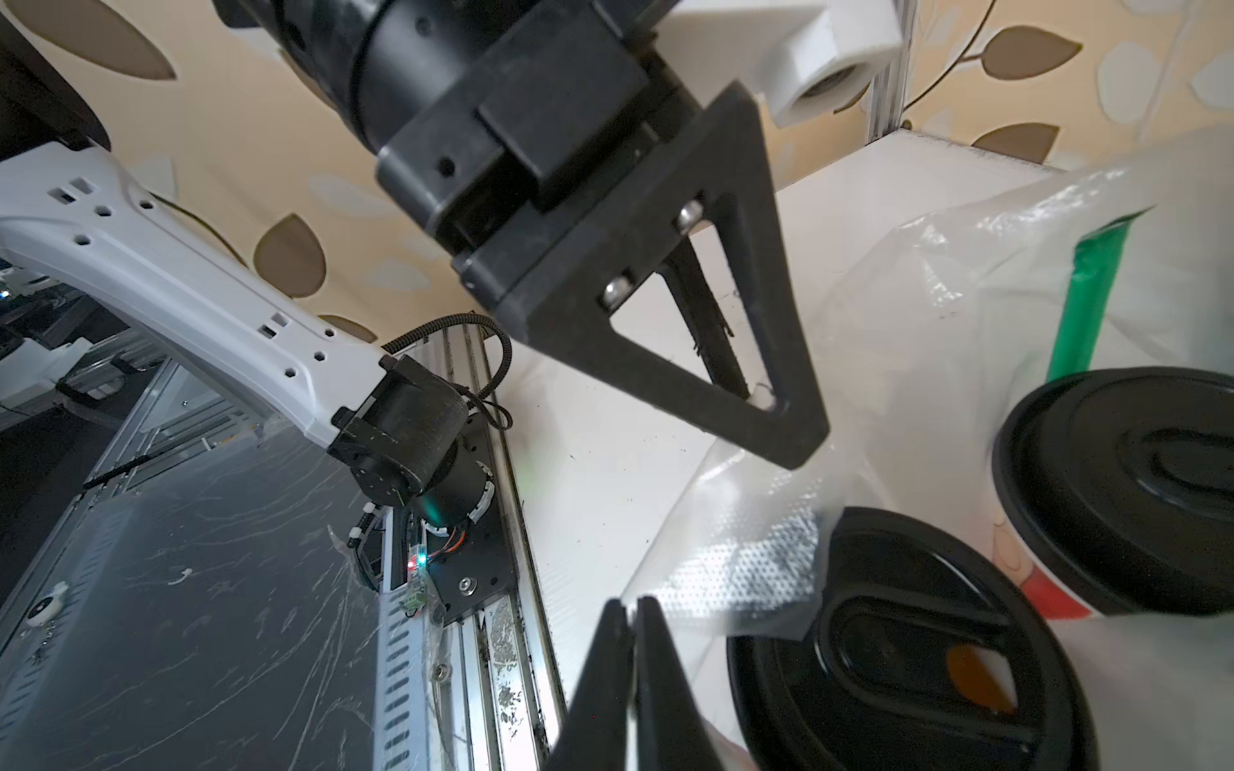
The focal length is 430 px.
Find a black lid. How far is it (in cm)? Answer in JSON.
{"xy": [1112, 464], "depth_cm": 12.5}
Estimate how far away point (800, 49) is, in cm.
12.0
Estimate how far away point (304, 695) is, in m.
0.337
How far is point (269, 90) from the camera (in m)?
0.450
